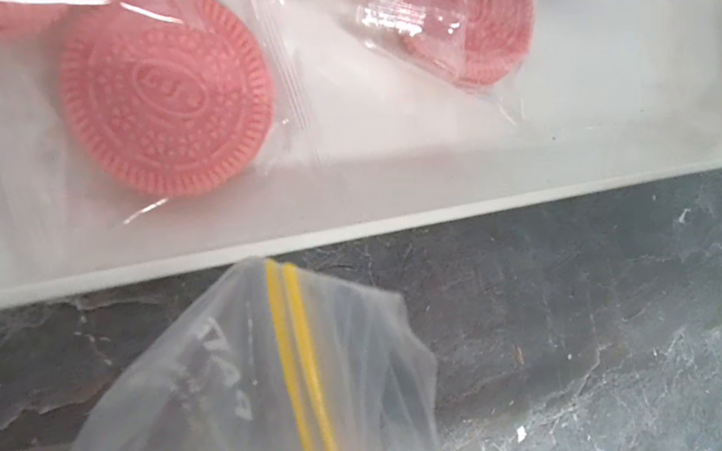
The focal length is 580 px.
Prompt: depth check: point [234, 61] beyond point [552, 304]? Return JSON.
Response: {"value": false}

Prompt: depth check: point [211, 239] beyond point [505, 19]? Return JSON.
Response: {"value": false}

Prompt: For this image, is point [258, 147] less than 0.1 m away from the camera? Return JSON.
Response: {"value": false}

